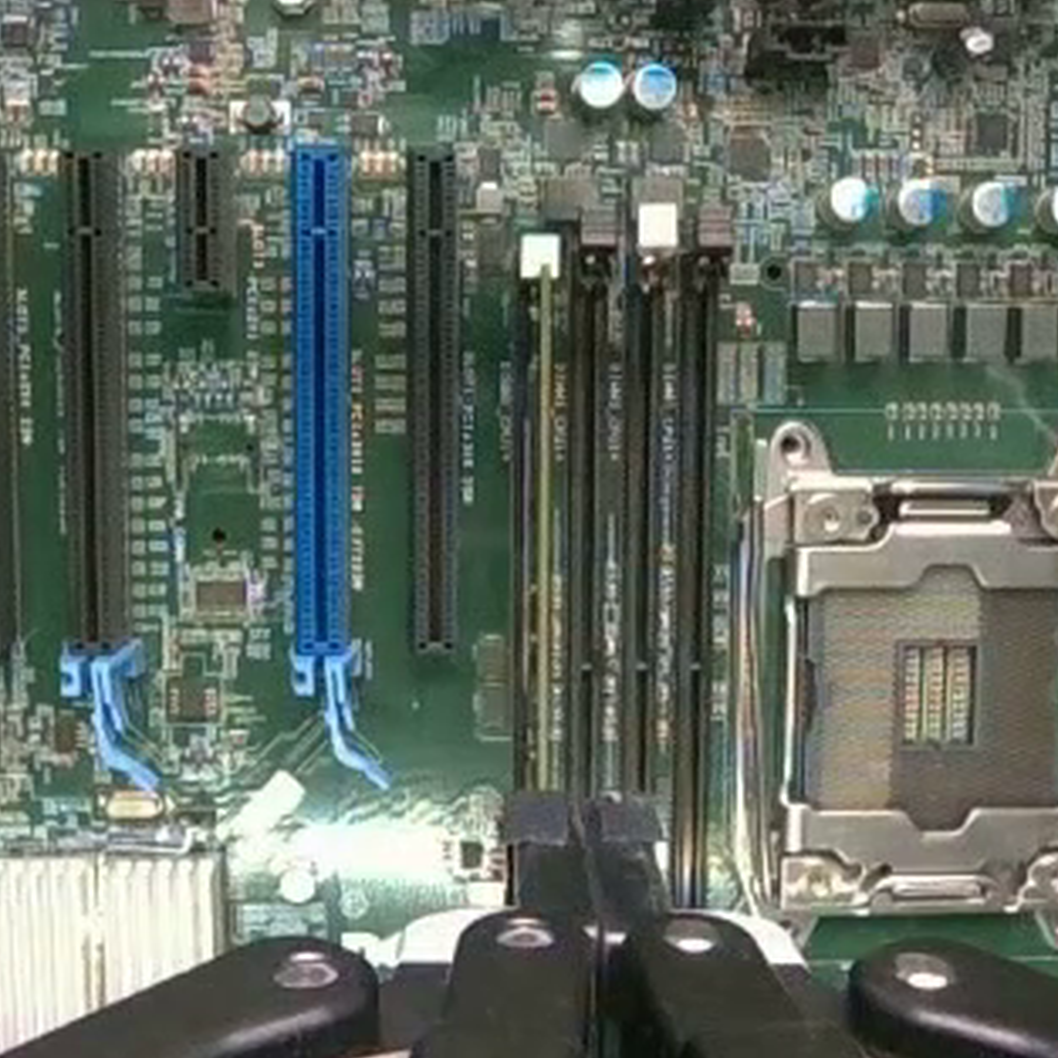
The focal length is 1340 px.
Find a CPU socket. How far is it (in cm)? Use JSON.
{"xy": [944, 620], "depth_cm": 25.1}
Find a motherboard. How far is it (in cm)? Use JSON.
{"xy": [518, 353], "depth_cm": 24.7}
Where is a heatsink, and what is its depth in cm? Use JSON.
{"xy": [82, 927], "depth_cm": 24.4}
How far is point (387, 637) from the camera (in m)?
0.25
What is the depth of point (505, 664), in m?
0.25
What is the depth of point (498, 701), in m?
0.25
